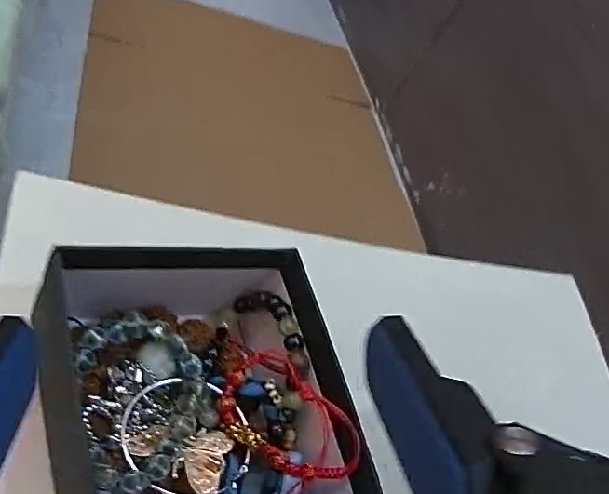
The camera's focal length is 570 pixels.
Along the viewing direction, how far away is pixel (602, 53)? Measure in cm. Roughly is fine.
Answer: 81 centimeters
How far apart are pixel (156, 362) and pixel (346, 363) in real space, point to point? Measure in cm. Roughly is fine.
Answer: 12 centimeters
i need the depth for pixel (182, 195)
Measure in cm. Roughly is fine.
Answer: 90 centimeters
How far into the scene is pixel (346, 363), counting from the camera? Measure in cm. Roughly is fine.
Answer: 30 centimeters
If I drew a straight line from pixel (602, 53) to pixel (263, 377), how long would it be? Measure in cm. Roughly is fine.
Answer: 84 centimeters
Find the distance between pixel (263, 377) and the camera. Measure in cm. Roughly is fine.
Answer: 24 centimeters
